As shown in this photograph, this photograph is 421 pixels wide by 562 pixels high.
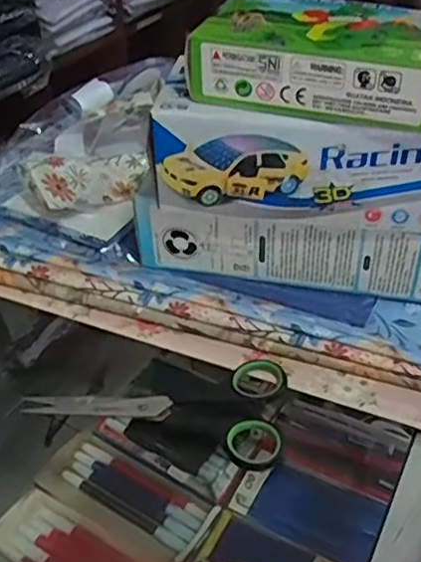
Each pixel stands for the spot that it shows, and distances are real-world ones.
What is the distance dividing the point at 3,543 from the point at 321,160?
1.385 ft

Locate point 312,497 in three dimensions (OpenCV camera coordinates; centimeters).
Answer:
(9.1, 19.4, 58.2)

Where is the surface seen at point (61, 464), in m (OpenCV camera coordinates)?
(-0.142, 0.174, 0.633)

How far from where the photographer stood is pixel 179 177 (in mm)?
416

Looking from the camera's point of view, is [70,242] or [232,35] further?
[70,242]

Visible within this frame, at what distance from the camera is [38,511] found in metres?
0.587

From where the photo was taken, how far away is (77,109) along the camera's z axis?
0.583m

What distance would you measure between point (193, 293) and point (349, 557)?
269 millimetres

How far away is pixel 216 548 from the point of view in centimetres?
54.7

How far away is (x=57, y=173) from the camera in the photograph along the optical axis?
0.535 metres

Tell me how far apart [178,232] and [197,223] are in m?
0.019

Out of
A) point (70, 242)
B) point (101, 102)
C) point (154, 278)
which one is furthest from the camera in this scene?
point (101, 102)

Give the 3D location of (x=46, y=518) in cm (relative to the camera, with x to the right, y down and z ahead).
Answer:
(-14.4, 20.8, 58.5)

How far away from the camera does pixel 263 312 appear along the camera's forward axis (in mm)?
437

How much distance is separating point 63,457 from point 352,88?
17.87 inches

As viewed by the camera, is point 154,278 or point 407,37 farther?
point 154,278

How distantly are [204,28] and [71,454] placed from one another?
432 millimetres

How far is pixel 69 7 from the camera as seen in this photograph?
1.238 m

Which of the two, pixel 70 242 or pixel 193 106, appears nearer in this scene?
pixel 193 106

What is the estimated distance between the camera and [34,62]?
114.4 centimetres

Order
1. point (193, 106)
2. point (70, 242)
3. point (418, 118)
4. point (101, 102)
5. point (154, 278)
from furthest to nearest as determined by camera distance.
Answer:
point (101, 102) > point (70, 242) > point (154, 278) > point (193, 106) > point (418, 118)

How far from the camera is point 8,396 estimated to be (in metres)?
1.423
